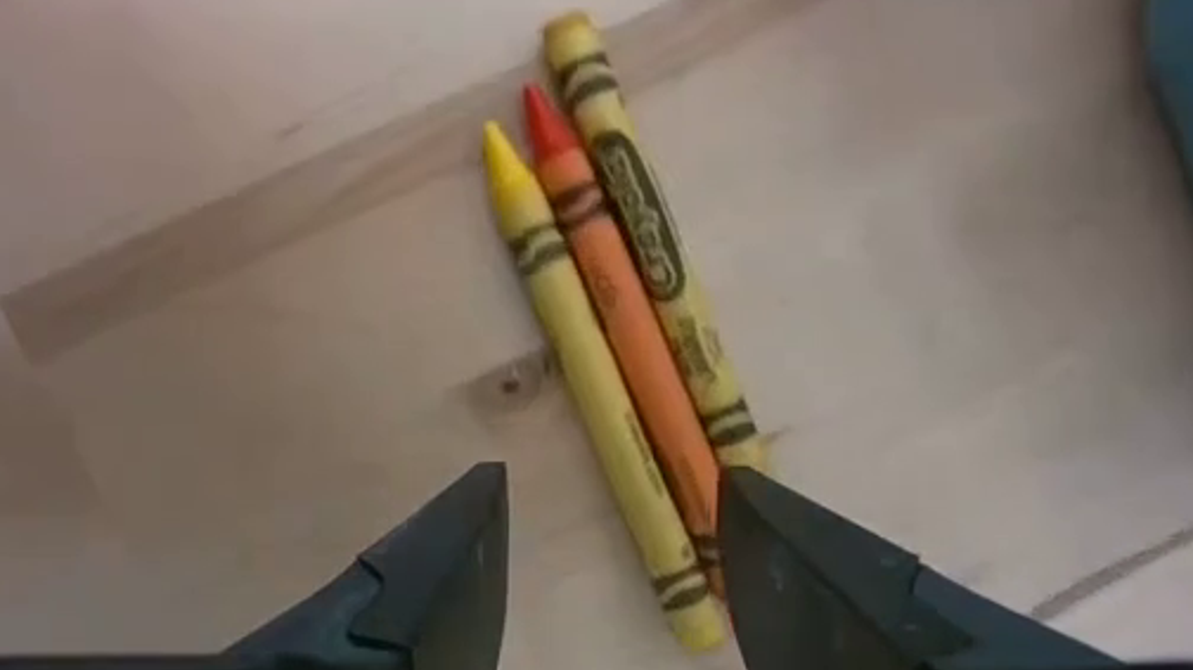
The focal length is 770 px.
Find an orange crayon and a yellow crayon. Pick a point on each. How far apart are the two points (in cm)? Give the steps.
Orange crayon: at (626, 313), depth ≈ 12.5 cm
Yellow crayon: at (526, 223), depth ≈ 12.3 cm
Difference in the image plane ≈ 2.1 cm
Depth difference = 12.5 - 12.3 = 0.2 cm
Distance = √(difference in the image plane² + depth difference²) = √(2.1² + 0.2²) = 2.1 cm
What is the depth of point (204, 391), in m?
0.123
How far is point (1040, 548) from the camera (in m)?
0.143
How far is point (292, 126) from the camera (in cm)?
12.3
